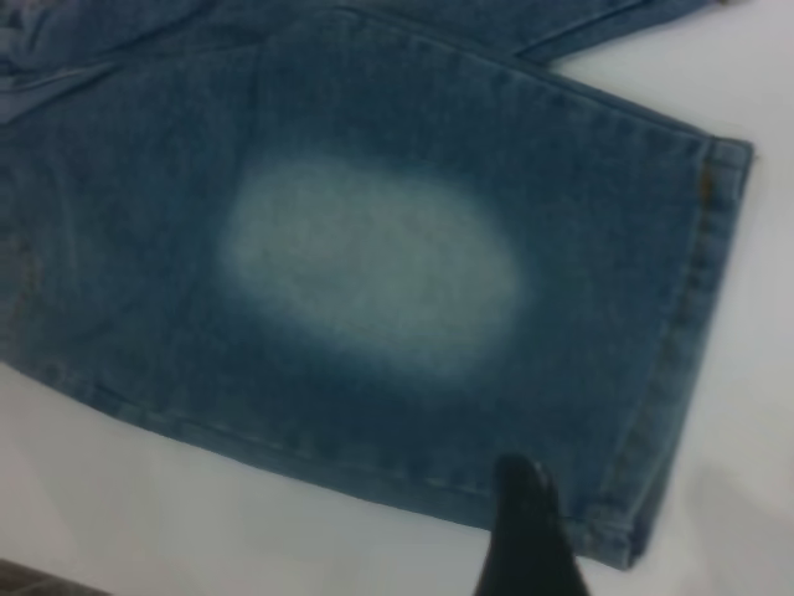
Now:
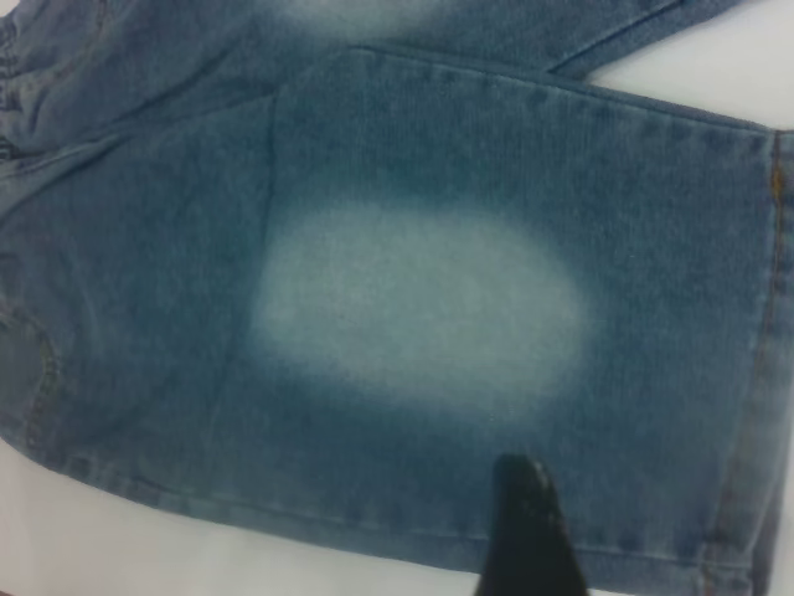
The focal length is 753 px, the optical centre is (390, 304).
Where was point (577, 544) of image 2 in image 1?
on the gripper
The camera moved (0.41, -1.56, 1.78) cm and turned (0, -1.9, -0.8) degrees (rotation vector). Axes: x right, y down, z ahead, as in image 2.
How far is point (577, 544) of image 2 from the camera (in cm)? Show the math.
In image 1: it moves with the camera, so can't triangulate
Estimated depth ≈ 9.5 cm
